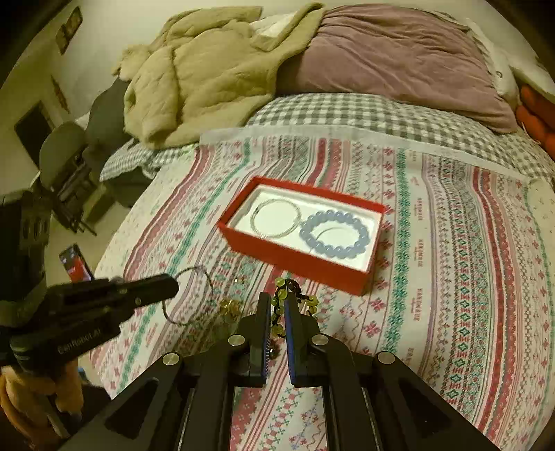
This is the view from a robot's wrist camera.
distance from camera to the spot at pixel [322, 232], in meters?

Around 0.238 m

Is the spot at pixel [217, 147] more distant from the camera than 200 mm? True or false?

True

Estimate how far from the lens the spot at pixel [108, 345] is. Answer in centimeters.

Around 24.7 cm

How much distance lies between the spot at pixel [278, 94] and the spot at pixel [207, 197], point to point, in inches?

Around 17.4 in

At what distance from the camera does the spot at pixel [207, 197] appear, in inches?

Around 14.8 in

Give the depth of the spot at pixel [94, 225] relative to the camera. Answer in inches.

Around 49.4 in

